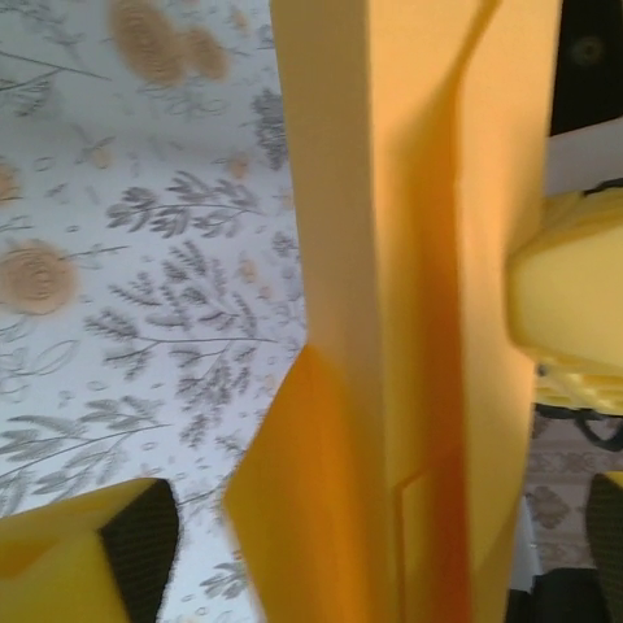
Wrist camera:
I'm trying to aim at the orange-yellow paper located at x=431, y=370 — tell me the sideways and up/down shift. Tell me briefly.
Roughly 0.3 in right and 1.1 in up.

